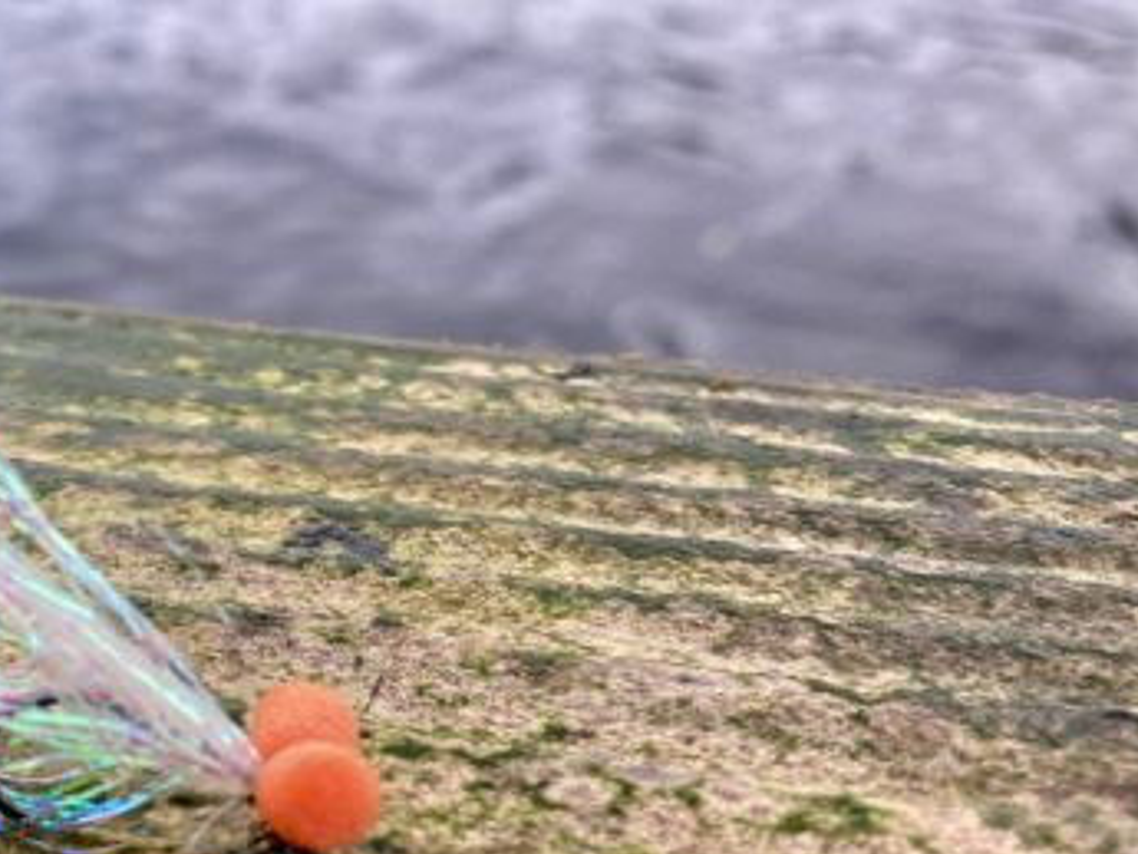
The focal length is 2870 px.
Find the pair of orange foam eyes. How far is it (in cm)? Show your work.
Pixel: (311, 769)
Endpoints: (285, 684), (338, 849)
Apparent span = √((338 - 285)² + (849 - 684)²) = 173 px
Real span ≈ 1.0 cm
Depth = focal length × real span / apparent span = 2870 × 1.0 / 173 = 16.6 cm
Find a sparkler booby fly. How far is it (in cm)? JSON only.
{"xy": [41, 674], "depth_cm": 17.2}
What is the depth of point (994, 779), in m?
0.179
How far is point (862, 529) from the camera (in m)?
0.215
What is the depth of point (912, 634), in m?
0.198
